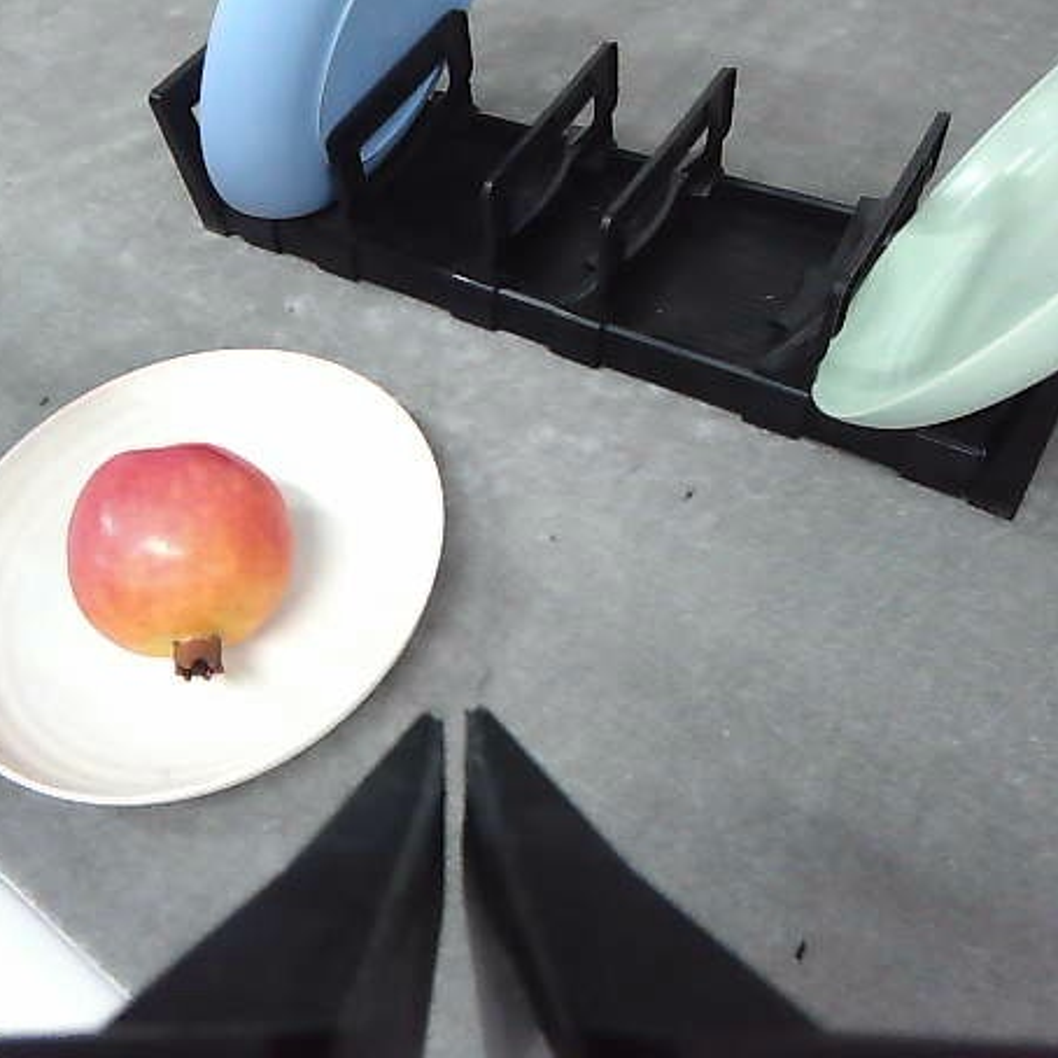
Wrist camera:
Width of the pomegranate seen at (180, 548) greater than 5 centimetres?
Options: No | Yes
Yes

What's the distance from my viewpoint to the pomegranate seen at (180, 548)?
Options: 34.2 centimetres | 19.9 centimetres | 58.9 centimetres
34.2 centimetres

